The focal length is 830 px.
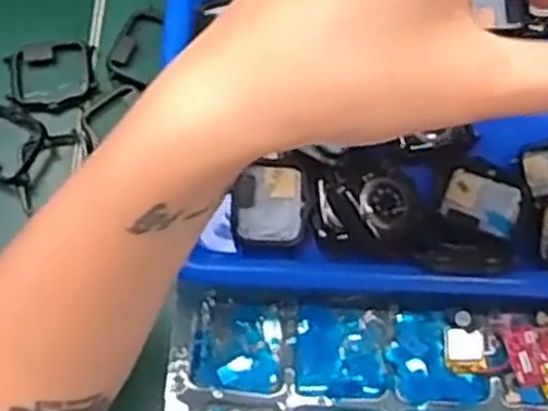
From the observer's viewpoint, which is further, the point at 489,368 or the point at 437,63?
the point at 489,368

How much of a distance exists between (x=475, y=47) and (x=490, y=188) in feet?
0.671

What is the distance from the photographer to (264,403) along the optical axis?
397 millimetres

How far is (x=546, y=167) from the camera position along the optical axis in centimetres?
41.6

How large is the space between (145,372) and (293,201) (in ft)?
0.353

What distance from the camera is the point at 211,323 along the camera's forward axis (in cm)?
41.5

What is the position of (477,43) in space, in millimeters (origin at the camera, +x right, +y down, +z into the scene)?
(52, -42, 212)

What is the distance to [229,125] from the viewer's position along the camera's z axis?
22.1 centimetres

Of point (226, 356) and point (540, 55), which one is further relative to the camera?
point (226, 356)

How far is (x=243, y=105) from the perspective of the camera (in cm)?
21.8

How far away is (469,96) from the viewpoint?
0.708 feet

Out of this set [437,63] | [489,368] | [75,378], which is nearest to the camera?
[437,63]

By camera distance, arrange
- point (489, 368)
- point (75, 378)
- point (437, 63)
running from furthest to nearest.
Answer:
point (489, 368) > point (75, 378) > point (437, 63)

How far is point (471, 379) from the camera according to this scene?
397 mm

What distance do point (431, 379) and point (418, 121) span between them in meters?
0.209

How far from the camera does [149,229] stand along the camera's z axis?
250 millimetres

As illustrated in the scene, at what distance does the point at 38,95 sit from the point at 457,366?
25.7 cm

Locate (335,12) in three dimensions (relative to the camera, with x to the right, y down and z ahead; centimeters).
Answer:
(1.6, -4.9, 20.9)

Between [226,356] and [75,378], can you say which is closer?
[75,378]

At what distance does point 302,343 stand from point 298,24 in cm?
22.5

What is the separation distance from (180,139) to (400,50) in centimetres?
6.5

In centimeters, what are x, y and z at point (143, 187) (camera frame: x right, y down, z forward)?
(-3.8, -0.5, 24.2)

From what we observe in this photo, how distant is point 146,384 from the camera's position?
39.4 centimetres
